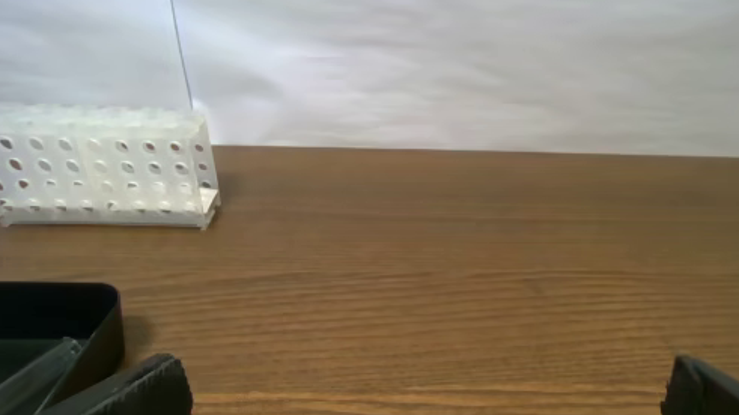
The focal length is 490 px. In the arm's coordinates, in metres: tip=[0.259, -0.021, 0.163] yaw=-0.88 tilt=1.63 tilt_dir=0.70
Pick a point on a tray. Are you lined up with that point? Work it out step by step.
Tray: pixel (21, 334)
Where the gripper would land if lowered straight down: below the picture
Error right in the picture ≈ -0.267 m
Error up in the picture ≈ 0.151 m
Picture right, in the arm's axes = (cos(yaw), sin(yaw)) = (cos(-0.88), sin(-0.88)) = (0.637, -0.771)
Picture up, in the arm's axes = (-sin(yaw), cos(yaw)) = (0.771, 0.637)
Move = error right × picture right + error up × picture up = -0.267 × (0.637, -0.771) + 0.151 × (0.771, 0.637) = (-0.054, 0.302) m
New position = tip + move = (0.259, -0.021) + (-0.054, 0.302) = (0.205, 0.281) m
Length of the move = √((-0.054)² + 0.302²) = 0.307 m
Lined up (within 0.02 m)? 0.307 ≥ 0.02, so no
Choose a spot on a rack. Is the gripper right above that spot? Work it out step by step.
Rack: pixel (92, 169)
Where the gripper would land if lowered straight down: below the picture
Error right in the picture ≈ -0.301 m
Error up in the picture ≈ 0.295 m
Picture right, in the arm's axes = (cos(yaw), sin(yaw)) = (cos(-0.88), sin(-0.88)) = (0.637, -0.771)
Picture up, in the arm's axes = (-sin(yaw), cos(yaw)) = (0.771, 0.637)
Move = error right × picture right + error up × picture up = -0.301 × (0.637, -0.771) + 0.295 × (0.771, 0.637) = (0.036, 0.420) m
New position = tip + move = (0.259, -0.021) + (0.036, 0.420) = (0.295, 0.399) m
Length of the move = √(0.036² + 0.420²) = 0.422 m
Lined up (within 0.02 m)? 0.422 ≥ 0.02, so no
